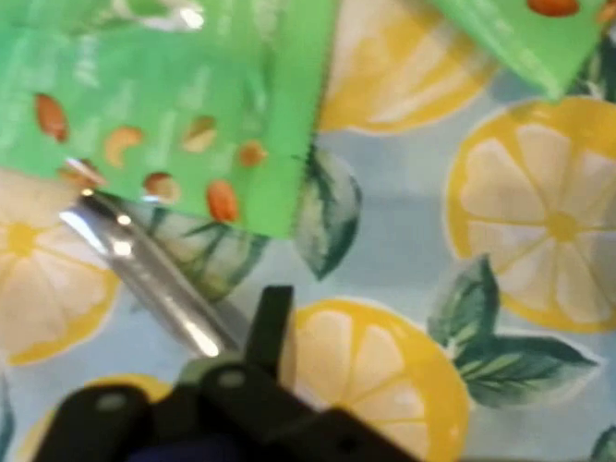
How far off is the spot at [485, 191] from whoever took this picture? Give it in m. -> 0.213 meters
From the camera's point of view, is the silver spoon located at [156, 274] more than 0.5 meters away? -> no
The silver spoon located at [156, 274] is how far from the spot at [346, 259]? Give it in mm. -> 61 millimeters
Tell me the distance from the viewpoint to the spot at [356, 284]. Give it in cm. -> 22.0 centimeters
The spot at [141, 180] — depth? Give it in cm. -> 21.0 centimeters
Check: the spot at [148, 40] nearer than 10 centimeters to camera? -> no
